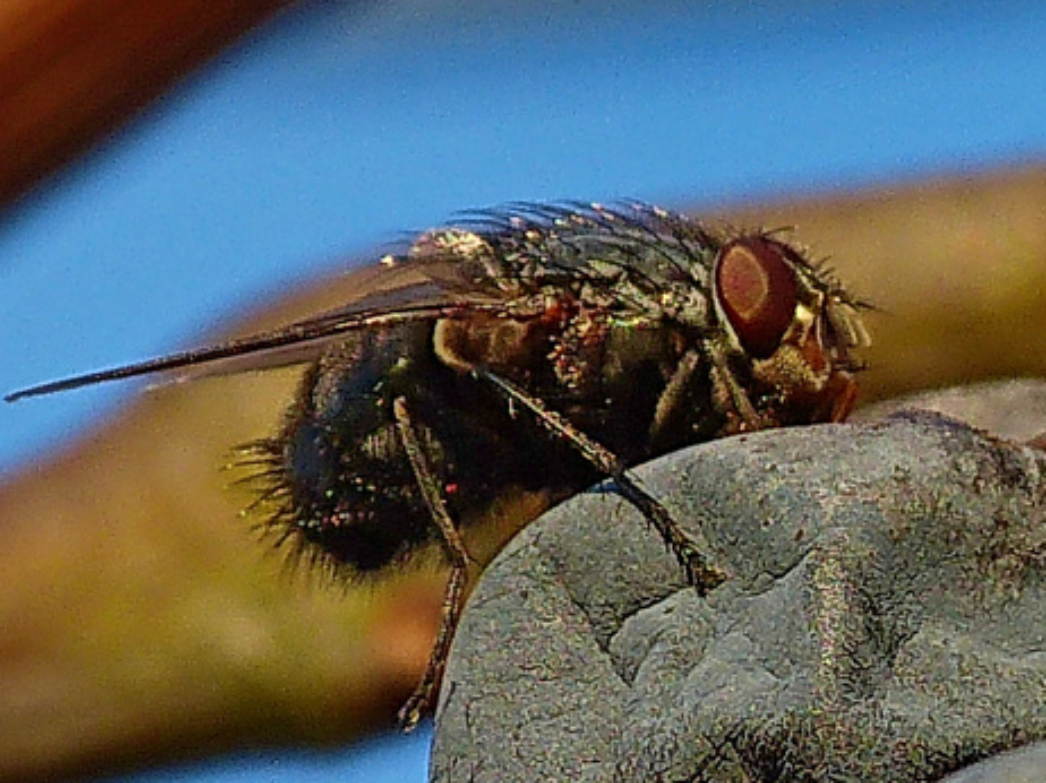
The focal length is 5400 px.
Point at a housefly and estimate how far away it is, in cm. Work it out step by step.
Position in the image: (528, 379)
Edges: (16, 390), (845, 295)
Span in pixels = √((845 − 16)² + (390 − 295)²) = 834 px
Physical span ≈ 1.2 cm
Distance from the camera = focal length × physical span ÷ span in pixels = 5400 × 1.2 ÷ 834 = 7.8 cm
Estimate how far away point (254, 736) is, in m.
0.100
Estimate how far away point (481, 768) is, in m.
0.071
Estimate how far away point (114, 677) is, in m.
0.098
